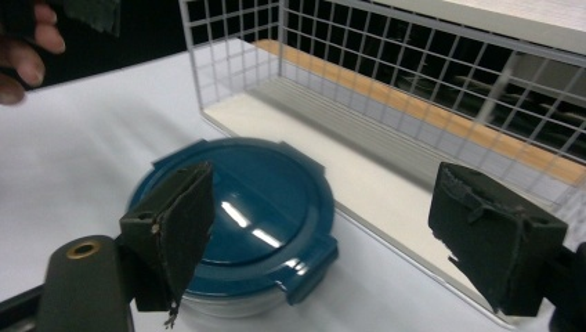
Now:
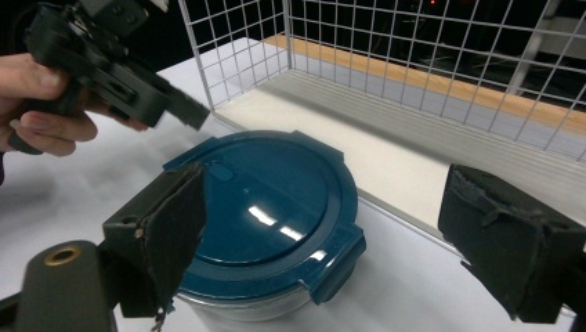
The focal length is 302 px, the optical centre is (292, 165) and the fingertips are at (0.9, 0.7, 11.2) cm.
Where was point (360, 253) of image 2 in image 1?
[331, 261]
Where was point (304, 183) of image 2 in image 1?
[287, 193]
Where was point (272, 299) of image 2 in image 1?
[250, 298]
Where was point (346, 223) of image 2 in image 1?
[322, 233]
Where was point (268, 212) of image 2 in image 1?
[252, 217]
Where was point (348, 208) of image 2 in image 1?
[325, 219]
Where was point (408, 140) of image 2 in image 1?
[384, 159]
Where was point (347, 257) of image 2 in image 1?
[322, 264]
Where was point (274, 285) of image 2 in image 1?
[253, 285]
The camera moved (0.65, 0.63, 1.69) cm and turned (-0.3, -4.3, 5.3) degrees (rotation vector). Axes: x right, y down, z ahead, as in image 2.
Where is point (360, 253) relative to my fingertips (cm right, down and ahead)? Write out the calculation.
Same point in image 1: (331, 261)
Lens distortion: small
Corrected for the turn = (331, 261) rotated by (0.3, 4.3, -5.3) degrees = (363, 255)
Shift in x = 363 − 360 = 3 px, too small to triangulate
Depth by eye ≈ 17.8 cm
Right of the camera = (x − centre x) × depth / focal length = (360 − 292) × 17.8 / 302 = 4.0 cm
Down from the camera = (y − centre y) × depth / focal length = (253 − 165) × 17.8 / 302 = 5.2 cm
Offset = (right, down, depth) − fingertips = (4.0, 5.2, 17.8) − (0.9, 0.7, 11.2) = (3.1, 4.5, 6.6) cm
If I closed now, would that point be between the fingertips? no
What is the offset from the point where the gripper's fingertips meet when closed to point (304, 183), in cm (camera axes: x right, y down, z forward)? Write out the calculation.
Same point in image 1: (287, 193)
Lens distortion: small
Corrected for the turn = (287, 193) rotated by (0.3, 4.3, -5.3) degrees = (312, 191)
Shift in x = 312 − 304 = 8 px, too small to triangulate
Depth by eye ≈ 20.8 cm
Right of the camera = (x − centre x) × depth / focal length = (304 − 292) × 20.8 / 302 = 0.8 cm
Down from the camera = (y − centre y) × depth / focal length = (183 − 165) × 20.8 / 302 = 1.2 cm
Offset = (right, down, depth) − fingertips = (0.8, 1.2, 20.8) − (0.9, 0.7, 11.2) = (-0.1, 0.5, 9.6) cm
If I closed now, would that point be between the fingertips? no
